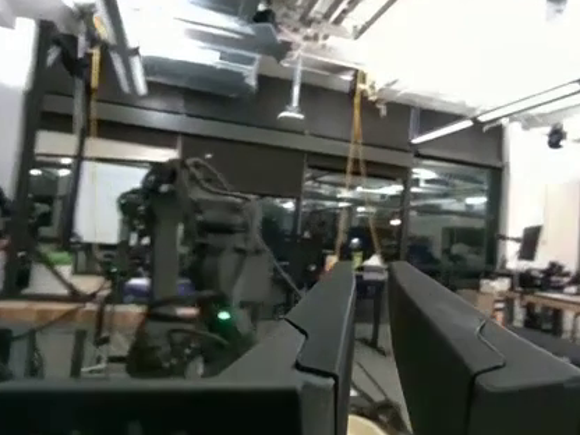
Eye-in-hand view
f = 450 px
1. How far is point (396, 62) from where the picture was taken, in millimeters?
4435
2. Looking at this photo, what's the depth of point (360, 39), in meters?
4.11
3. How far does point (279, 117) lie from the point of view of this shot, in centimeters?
529
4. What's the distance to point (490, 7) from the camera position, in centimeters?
330
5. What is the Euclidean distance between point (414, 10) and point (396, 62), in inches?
36
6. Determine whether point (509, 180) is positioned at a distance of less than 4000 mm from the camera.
No
